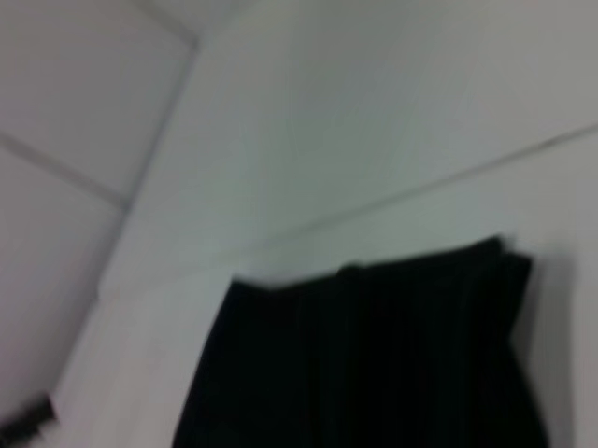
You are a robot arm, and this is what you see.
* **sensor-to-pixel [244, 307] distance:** 523 mm
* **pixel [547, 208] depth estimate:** 341 mm
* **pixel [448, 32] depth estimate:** 516 mm
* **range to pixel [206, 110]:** 924 mm
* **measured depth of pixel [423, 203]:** 423 mm
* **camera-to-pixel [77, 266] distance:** 863 mm
